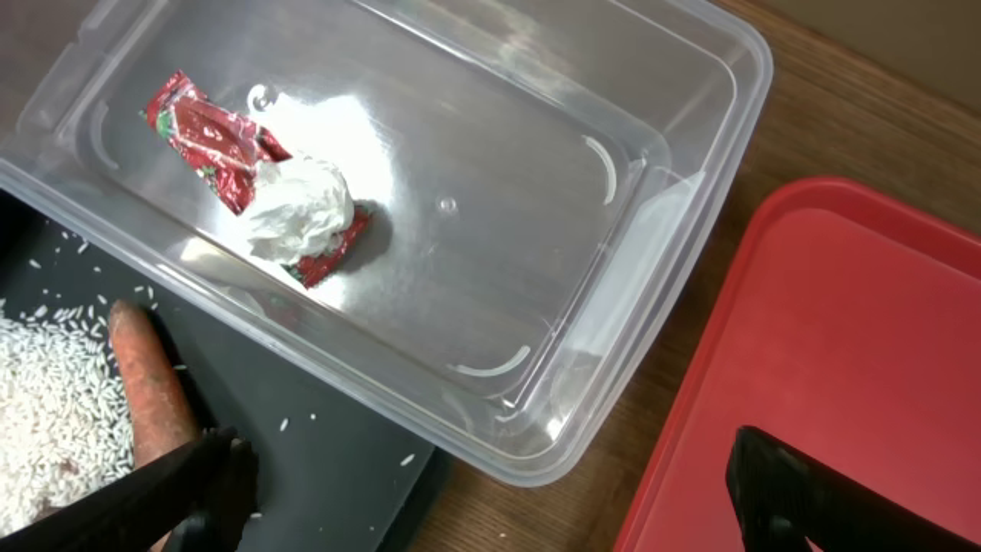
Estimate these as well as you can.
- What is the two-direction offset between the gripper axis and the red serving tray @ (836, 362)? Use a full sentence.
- The sideways and vertical offset from the gripper's axis to the red serving tray @ (836, 362) is 7.4 inches to the right and 3.4 inches down.
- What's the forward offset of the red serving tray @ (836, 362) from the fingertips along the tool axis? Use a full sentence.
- Along where the gripper points, the separation between its tips and the red serving tray is 5.9 inches.
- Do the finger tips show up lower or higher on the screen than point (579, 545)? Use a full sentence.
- In the image, the finger tips appear higher than point (579, 545).
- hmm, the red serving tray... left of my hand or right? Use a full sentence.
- The side of the gripper that the red serving tray is on is the right.
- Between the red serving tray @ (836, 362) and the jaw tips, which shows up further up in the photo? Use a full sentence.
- In the photo, the red serving tray @ (836, 362) appears further up.
